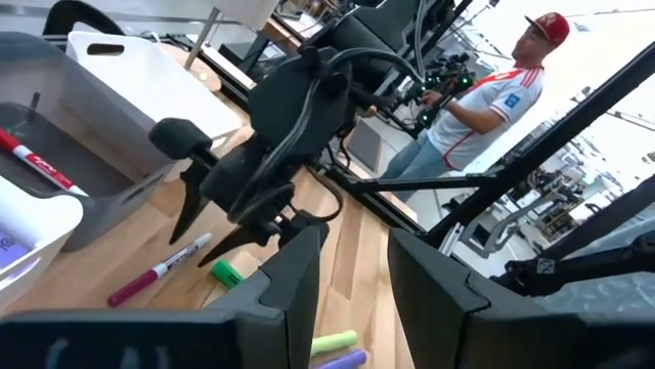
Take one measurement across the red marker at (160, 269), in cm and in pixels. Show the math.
Physical span ≈ 13.2 cm
Endpoints: (109, 303), (210, 237)
Span in pixels = sqrt((210 - 109)^2 + (303 - 237)^2) = 121 px
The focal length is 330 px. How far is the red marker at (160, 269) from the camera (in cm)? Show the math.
Distance = focal length * physical span / span in pixels = 330 * 13.2 / 121 = 36.0 cm
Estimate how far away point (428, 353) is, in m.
0.076
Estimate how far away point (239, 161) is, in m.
0.257
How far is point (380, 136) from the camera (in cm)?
396.5
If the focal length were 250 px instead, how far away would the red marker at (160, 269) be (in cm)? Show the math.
Distance = focal length * physical span / span in pixels = 250 * 13.2 / 121 = 27.3 cm
